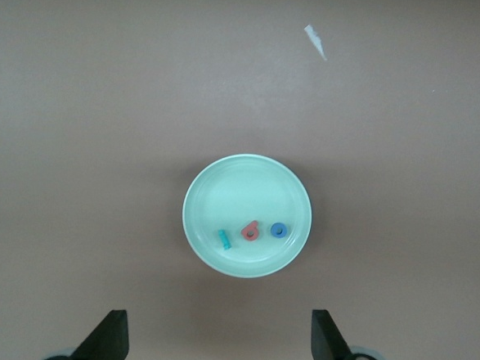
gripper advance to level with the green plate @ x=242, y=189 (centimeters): 34.1
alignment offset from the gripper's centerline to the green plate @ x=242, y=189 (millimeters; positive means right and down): (13, -45)
